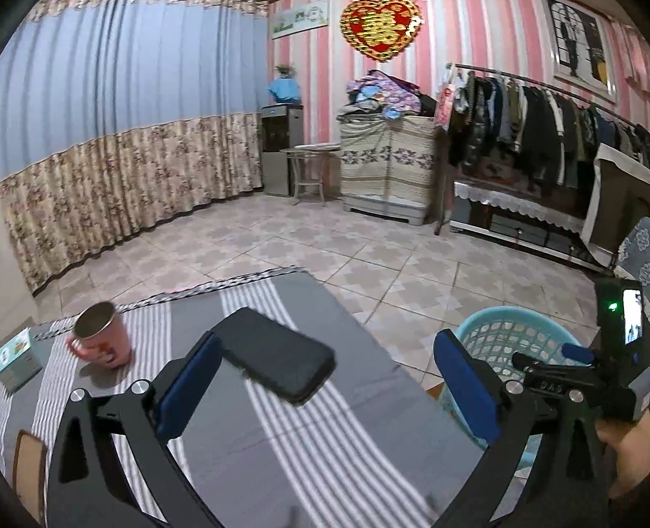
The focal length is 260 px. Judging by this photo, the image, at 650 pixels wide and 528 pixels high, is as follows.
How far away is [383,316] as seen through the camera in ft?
3.52

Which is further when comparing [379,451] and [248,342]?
[248,342]

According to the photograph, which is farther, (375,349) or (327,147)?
(327,147)

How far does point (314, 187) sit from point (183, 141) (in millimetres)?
1449

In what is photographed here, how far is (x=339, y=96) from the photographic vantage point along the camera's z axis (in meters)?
2.26

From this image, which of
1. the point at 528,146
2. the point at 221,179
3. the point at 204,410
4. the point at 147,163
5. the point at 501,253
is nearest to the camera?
the point at 204,410

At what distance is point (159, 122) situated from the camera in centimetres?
173.4

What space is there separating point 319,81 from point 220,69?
107.9 cm

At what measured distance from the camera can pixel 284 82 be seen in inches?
89.73

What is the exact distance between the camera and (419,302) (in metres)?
1.15

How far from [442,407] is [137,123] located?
8.468 feet

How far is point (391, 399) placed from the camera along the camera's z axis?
24.1 cm

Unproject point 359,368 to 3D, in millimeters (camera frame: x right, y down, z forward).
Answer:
(39, 120, 280)

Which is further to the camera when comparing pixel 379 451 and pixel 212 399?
pixel 212 399

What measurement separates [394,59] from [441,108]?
906mm

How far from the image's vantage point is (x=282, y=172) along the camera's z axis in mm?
2677

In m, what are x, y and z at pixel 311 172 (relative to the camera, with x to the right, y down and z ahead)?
(-0.146, -0.958, 2.606)

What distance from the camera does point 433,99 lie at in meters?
1.80

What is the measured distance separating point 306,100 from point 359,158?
3.803ft

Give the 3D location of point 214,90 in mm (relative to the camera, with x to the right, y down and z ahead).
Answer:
(-1130, -1763, 2037)

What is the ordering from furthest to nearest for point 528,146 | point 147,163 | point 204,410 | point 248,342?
point 147,163, point 528,146, point 248,342, point 204,410

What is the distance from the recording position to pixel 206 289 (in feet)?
1.32

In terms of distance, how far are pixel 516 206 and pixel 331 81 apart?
2126mm
